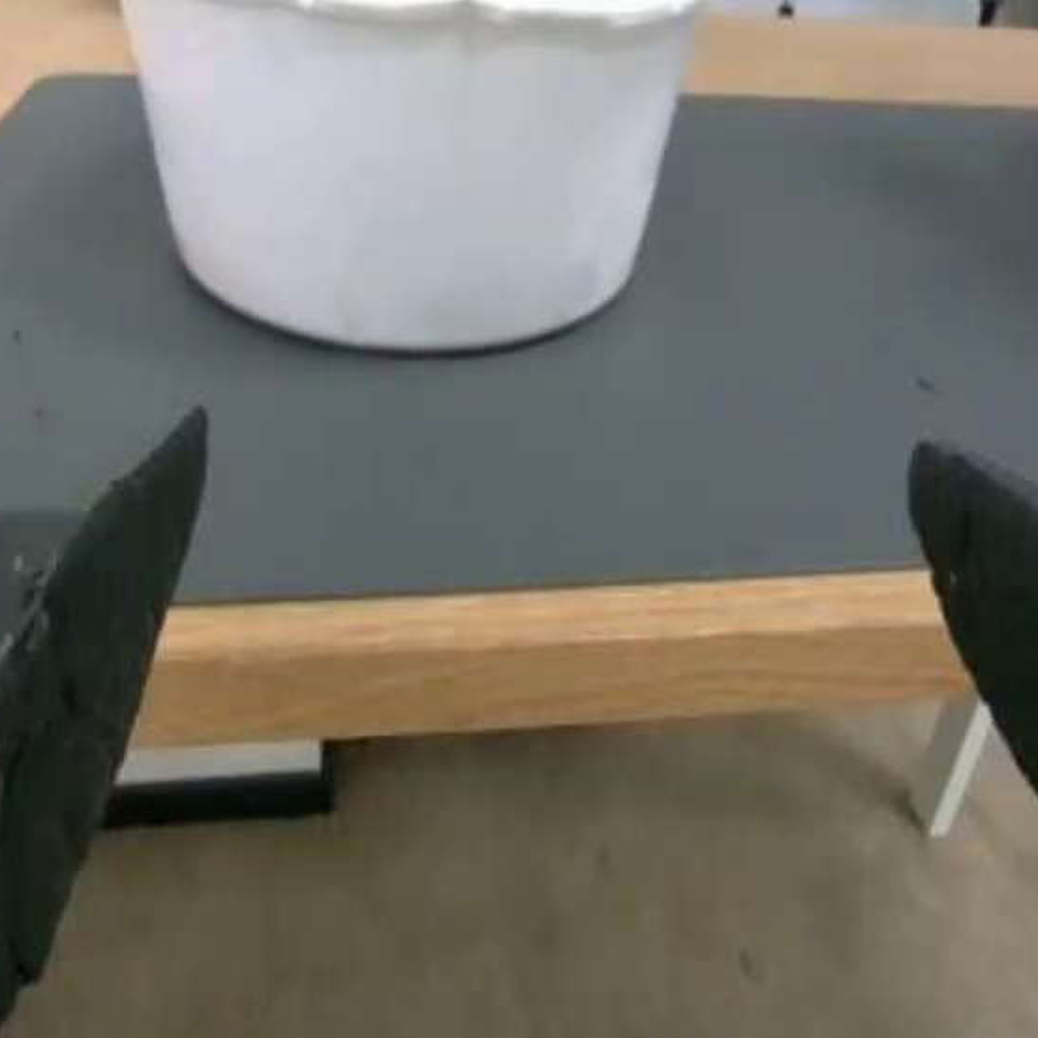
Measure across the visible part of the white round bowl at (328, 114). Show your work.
True size ~ 18.6 cm
Endpoints: (144, 103), (665, 136)
Size in pixels = sqrt((665 - 144)**2 + (136 - 103)**2) = 522 px
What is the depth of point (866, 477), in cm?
29.6
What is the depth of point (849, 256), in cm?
42.4
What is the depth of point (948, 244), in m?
0.443
